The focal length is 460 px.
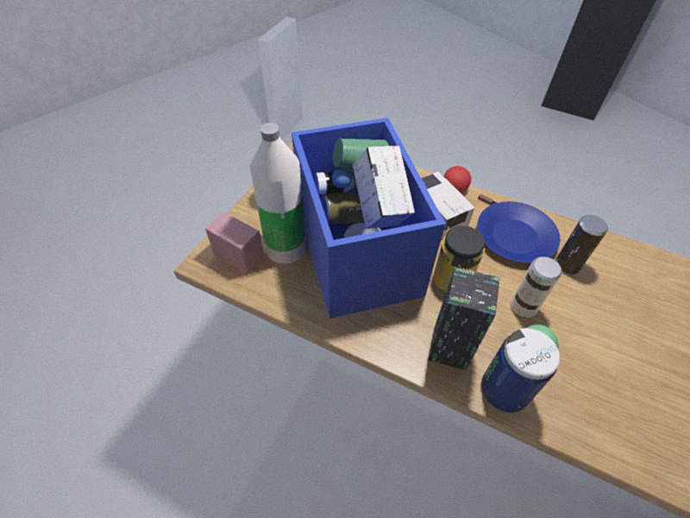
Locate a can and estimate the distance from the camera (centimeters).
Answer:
[581,243], 90.0 centimeters

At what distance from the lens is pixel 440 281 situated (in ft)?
3.04

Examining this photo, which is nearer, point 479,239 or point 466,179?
point 479,239

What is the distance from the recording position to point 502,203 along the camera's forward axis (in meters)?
1.07

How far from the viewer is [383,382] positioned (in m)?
1.78

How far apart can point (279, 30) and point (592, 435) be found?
2.19m

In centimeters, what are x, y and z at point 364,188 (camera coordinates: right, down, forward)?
(3.5, -12.8, 84.2)

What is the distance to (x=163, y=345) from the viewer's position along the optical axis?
186.5 centimetres

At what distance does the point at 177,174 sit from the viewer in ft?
8.16

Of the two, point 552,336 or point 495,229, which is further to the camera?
point 495,229

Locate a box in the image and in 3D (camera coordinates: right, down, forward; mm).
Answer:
(383,186), at (67, -125, 800)

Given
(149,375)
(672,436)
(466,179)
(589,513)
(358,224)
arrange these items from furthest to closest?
(149,375) → (589,513) → (466,179) → (358,224) → (672,436)

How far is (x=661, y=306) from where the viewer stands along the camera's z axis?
3.052 ft

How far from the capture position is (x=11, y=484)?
1.54 meters

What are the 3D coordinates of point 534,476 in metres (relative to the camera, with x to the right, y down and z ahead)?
(0.650, 0.745, 1.585)

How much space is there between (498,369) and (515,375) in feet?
0.13

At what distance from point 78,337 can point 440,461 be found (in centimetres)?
149.3

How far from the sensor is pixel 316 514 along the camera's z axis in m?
1.50

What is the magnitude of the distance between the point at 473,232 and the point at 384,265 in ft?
0.64

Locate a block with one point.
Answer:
(235,243)
